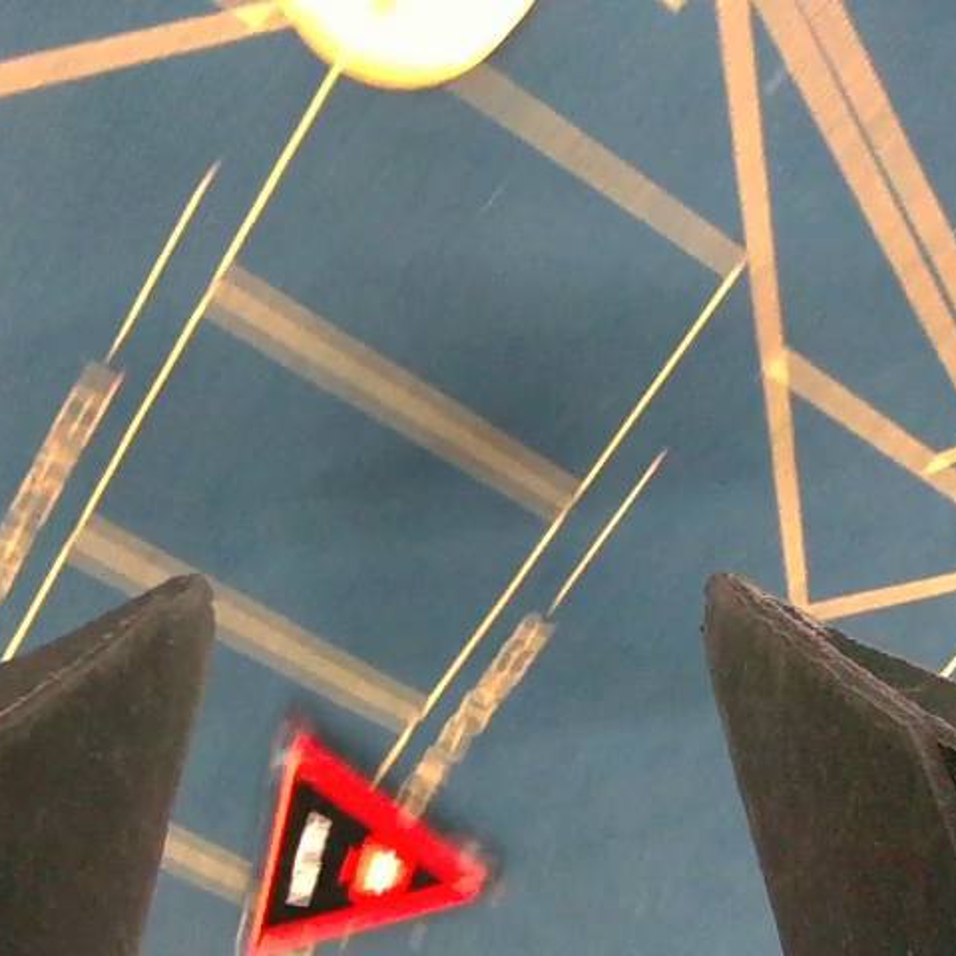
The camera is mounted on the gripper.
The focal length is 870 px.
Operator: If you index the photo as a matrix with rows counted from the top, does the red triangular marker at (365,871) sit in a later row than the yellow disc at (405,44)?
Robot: yes
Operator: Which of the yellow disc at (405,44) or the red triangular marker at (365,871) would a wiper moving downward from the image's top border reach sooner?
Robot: the yellow disc
